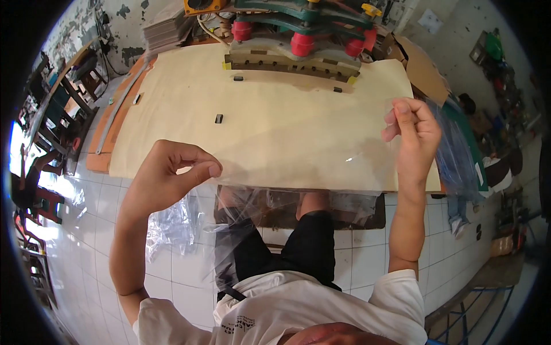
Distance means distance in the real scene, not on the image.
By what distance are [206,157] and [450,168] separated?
666 mm

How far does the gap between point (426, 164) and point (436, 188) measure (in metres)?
0.343

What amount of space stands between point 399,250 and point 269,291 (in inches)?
13.09

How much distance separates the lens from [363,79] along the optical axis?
0.483 meters

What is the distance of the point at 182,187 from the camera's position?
0.560ft

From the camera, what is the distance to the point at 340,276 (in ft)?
3.556

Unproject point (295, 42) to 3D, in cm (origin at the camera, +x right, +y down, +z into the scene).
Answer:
(2.1, -22.8, 23.7)

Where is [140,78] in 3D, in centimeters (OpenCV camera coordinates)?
(-48.3, -33.6, 38.2)

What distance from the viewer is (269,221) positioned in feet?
3.721

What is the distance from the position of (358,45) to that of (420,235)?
398 mm

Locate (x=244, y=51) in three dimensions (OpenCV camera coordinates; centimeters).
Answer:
(-7.5, -24.5, 27.7)

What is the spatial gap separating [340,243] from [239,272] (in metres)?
0.848

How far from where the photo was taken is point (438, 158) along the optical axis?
0.408 m

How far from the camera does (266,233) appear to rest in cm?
112.0

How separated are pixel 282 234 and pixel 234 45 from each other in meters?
1.073

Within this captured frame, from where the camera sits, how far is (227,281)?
414 millimetres

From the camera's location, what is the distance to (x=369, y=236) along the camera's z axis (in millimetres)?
1178

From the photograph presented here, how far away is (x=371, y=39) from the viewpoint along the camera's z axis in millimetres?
466
